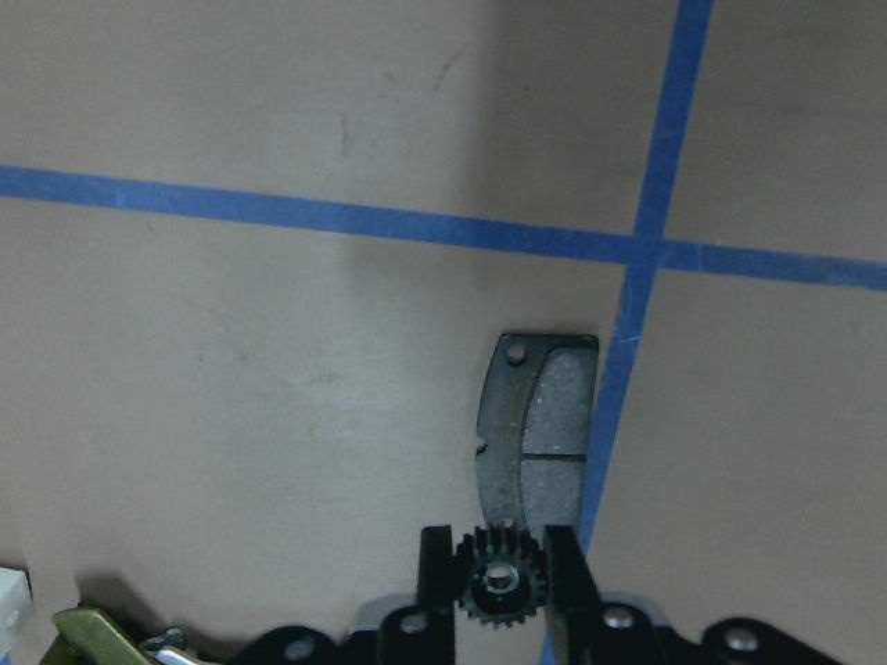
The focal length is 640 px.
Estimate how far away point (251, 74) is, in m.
0.193
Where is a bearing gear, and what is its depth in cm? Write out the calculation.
Location: (501, 560)
Endpoints: (462, 579), (543, 574)
Apparent size = sqrt((543 - 462)^2 + (579 - 574)^2) = 81 px
Actual size: about 1.7 cm
Distance = focal length * actual size / apparent size = 640 * 1.7 / 81 = 13.4 cm
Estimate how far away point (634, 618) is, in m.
0.113
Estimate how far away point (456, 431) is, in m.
0.241
